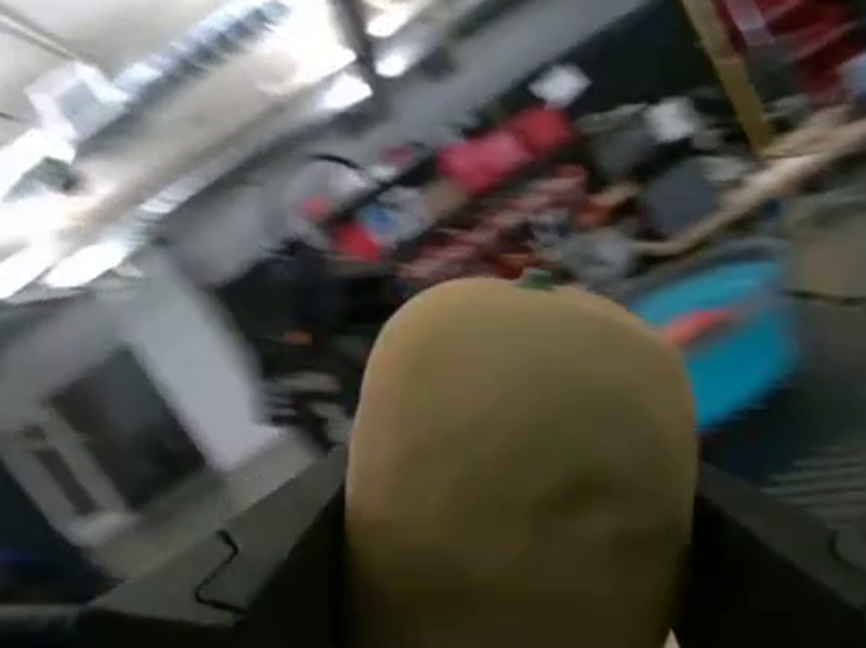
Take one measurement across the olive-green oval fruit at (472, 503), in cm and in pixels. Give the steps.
Actual size ≈ 4.3 cm
Edges: (347, 503), (690, 503)
Size in the image = 690 − 347 = 343 px
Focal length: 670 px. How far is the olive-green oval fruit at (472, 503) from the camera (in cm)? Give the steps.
Distance = focal length × actual size ÷ size in the image = 670 × 4.3 ÷ 343 = 8.4 cm
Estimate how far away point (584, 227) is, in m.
2.195
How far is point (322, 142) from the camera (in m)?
4.312
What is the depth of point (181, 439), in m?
4.772
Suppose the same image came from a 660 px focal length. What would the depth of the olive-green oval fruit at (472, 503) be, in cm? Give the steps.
Distance = focal length × actual size ÷ size in the image = 660 × 4.3 ÷ 343 = 8.3 cm
